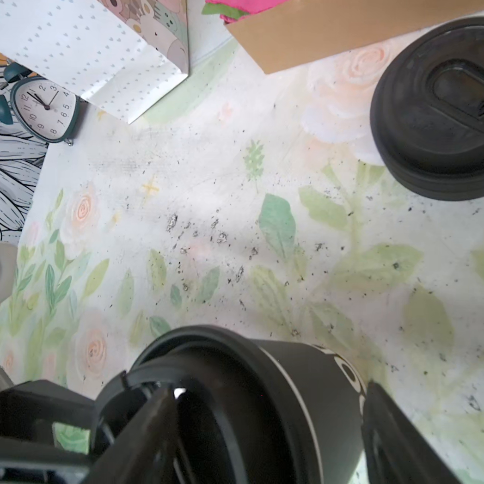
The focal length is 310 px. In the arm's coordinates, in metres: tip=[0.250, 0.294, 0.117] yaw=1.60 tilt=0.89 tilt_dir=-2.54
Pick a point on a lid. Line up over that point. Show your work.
Lid: at (470, 94)
Where the gripper would land: (375, 352)
Gap right in the picture ≈ 0.065 m
Gap up in the picture ≈ 0.121 m
Picture right, in the arm's axes = (cos(yaw), sin(yaw)) = (cos(1.60), sin(1.60)) = (-0.029, 1.000)
Picture up, in the arm's axes = (-sin(yaw), cos(yaw)) = (-1.000, -0.029)
Move = gap right · picture right + gap up · picture up = 0.065 · (-0.029, 1.000) + 0.121 · (-1.000, -0.029) = (-0.123, 0.061) m
Target = tip + move = (0.250, 0.294) + (-0.123, 0.061) = (0.127, 0.355) m
Distance to move = √((-0.123)² + 0.061²) = 0.137 m
Lined up before the move (within 0.02 m)? 0.137 ≥ 0.02, so no
